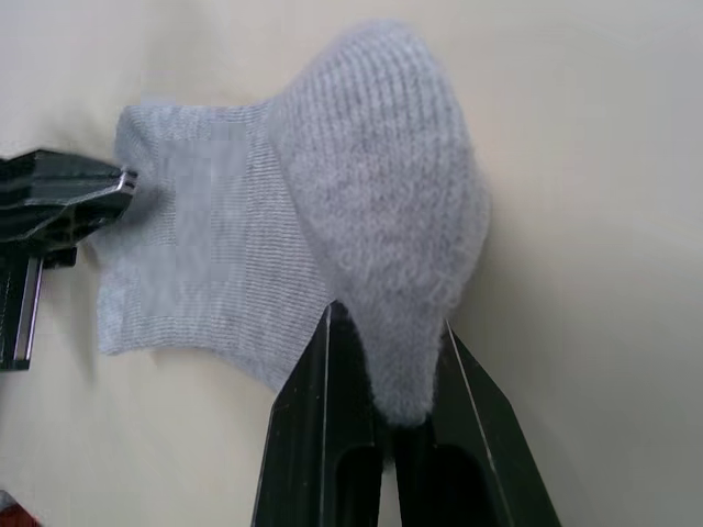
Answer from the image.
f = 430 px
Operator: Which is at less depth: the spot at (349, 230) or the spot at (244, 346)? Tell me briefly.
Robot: Going with the spot at (349, 230).
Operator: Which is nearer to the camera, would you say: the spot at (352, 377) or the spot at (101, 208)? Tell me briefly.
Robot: The spot at (352, 377) is closer.
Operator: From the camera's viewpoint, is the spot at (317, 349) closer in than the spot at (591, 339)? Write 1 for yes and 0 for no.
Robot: 1
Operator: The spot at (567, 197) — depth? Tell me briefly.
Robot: Roughly 3.5 inches.
